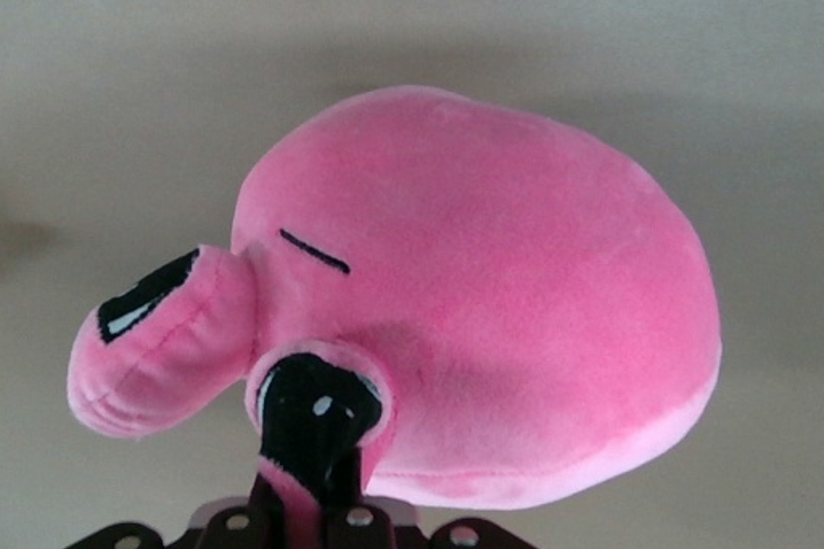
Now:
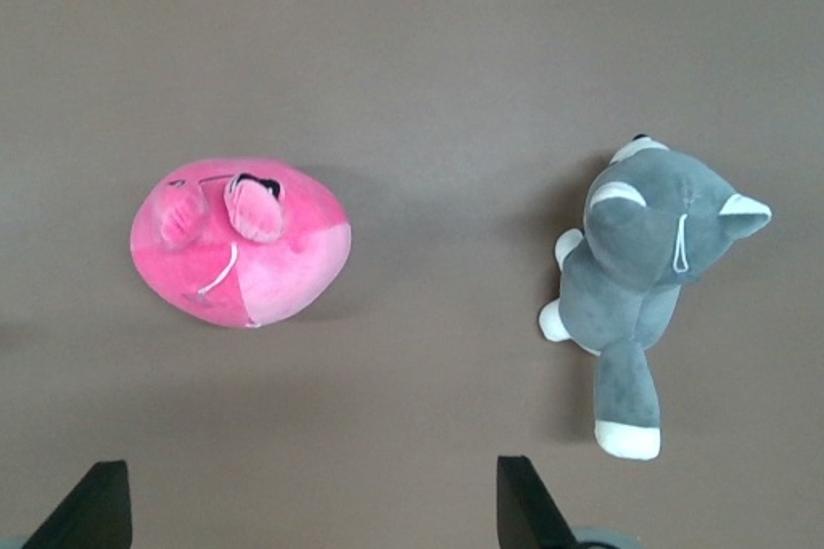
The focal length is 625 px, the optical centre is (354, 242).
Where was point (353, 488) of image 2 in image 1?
[517, 525]
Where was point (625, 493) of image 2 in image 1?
out of view
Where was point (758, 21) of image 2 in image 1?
out of view
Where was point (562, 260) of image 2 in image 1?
out of view
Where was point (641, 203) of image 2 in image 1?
out of view
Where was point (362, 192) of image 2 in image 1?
[628, 101]
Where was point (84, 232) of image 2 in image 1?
[168, 116]
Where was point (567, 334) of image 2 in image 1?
out of view
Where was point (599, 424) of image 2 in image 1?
out of view
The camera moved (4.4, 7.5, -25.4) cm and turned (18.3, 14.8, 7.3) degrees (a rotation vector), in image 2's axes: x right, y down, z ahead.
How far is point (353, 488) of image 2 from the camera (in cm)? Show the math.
Same point in image 1: (517, 525)
Lens distortion: small
Corrected for the turn = (517, 525) rotated by (-18.3, -14.8, -7.3) degrees = (423, 776)
Shift in y = 776 - 488 = 288 px
Pixels from centre = 776 - 242 = 534 px
Depth = (focal length × move down - pixels from centre × move ahead) / shift = (625 × 7.5 - 534 × (-25.4)) / 288 = (4687.5 - (-13563.6)) / 288 = 18251.1 / 288 = 63.4 cm
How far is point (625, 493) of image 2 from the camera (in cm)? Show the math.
Same point in image 1: out of view, so can't triangulate
Estimated depth ≈ 63.1 cm
